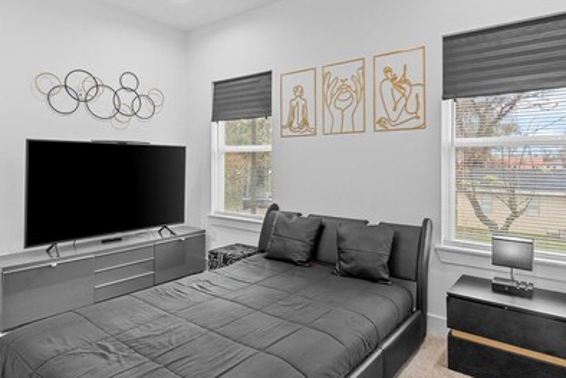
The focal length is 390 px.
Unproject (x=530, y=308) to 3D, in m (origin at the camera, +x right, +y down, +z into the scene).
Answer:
(1.43, 0.68, 2.26)

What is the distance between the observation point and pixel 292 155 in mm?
3885

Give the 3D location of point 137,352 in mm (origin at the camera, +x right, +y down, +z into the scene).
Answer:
(-660, 735, 1834)

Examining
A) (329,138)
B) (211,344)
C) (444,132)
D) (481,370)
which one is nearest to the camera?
(211,344)

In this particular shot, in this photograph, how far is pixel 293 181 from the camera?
3886 millimetres

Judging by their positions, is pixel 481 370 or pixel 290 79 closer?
pixel 481 370

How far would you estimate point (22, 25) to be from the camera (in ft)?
11.4

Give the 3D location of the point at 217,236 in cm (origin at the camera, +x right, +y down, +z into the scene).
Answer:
(-77, 54, 466)

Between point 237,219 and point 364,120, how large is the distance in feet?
6.11

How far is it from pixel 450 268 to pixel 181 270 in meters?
2.78

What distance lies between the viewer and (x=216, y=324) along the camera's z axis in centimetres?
214

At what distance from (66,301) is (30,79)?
2021mm

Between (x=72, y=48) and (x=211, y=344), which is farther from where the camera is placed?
(x=72, y=48)

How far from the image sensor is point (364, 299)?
2.47m

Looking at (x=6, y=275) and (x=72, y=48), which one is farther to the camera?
(x=72, y=48)

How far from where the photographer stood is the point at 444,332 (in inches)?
119

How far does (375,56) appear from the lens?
3248mm

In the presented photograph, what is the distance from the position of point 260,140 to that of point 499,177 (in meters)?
2.39

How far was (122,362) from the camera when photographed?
68.2 inches

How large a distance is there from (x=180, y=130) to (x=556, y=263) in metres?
4.01

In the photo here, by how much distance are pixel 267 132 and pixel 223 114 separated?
66cm

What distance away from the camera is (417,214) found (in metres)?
3.10

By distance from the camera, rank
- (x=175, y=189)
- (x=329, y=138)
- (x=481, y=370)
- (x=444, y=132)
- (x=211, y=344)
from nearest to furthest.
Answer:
(x=211, y=344) < (x=481, y=370) < (x=444, y=132) < (x=329, y=138) < (x=175, y=189)
